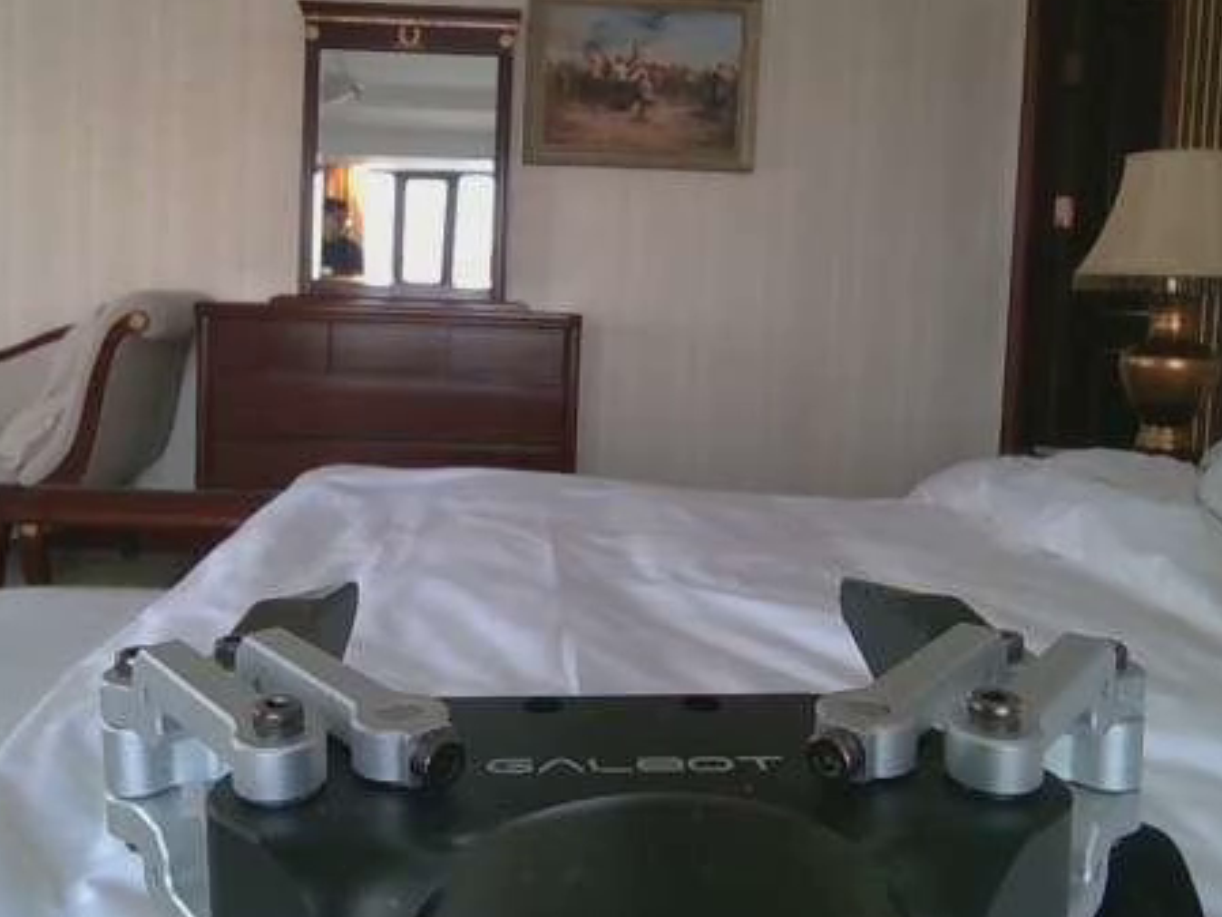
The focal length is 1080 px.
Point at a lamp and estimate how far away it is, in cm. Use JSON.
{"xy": [1177, 221], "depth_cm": 241.1}
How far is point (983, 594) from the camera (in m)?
1.126
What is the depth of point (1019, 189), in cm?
371.4
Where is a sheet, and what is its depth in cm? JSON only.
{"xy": [594, 561], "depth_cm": 122.8}
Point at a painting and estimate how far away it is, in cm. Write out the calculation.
Location: (640, 74)
Edge pixels: (526, 75), (755, 84)
Size in the image = √((755 - 526)² + (84 - 75)²) = 229 px
True size ≈ 79.1 cm
Depth = focal length · true size / size in the image = 1080 · 79.1 / 229 = 373.0 cm
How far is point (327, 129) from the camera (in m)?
3.611
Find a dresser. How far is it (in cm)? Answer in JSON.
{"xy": [390, 395], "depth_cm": 323.7}
